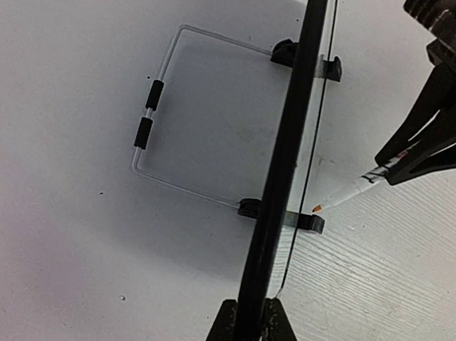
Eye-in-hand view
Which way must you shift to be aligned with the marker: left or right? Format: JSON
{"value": "right"}
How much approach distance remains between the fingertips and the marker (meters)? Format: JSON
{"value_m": 0.121}
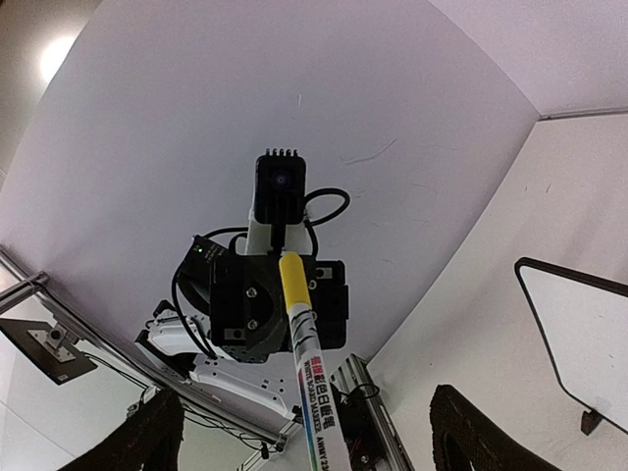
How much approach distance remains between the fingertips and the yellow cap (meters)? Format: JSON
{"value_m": 0.080}
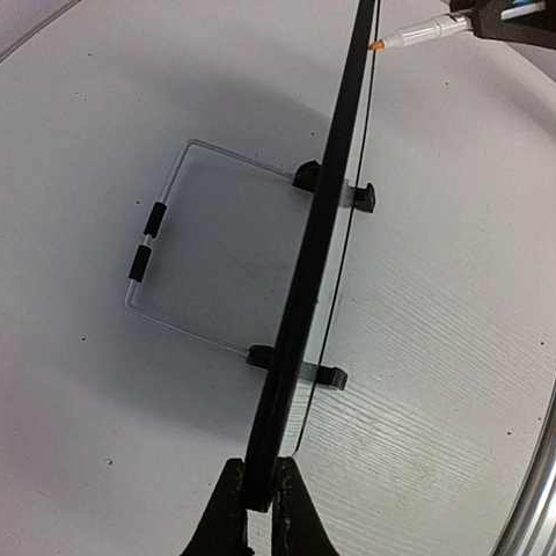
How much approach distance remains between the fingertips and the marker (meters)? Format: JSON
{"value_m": 0.107}
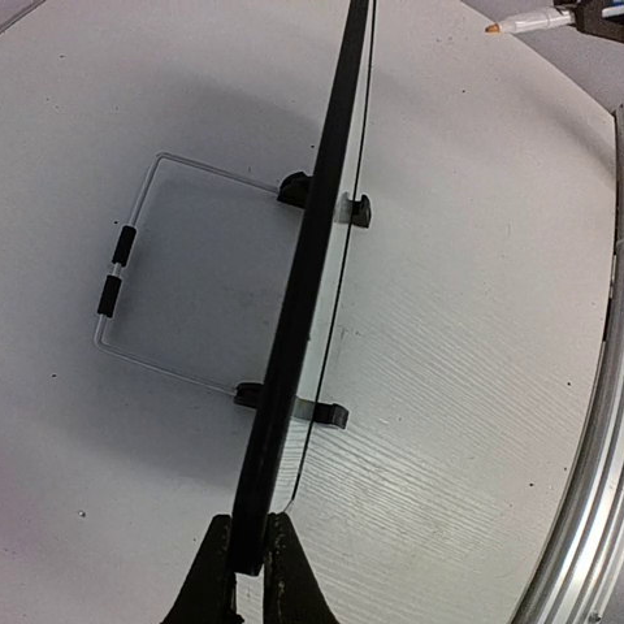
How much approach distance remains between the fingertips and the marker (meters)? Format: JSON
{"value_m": 0.119}
